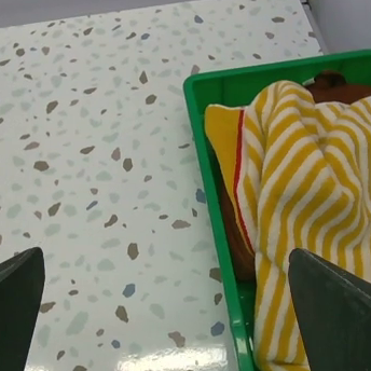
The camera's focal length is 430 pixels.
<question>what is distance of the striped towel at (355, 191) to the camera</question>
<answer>Approx. 342 millimetres.</answer>
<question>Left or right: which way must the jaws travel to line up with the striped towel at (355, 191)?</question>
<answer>Right.</answer>
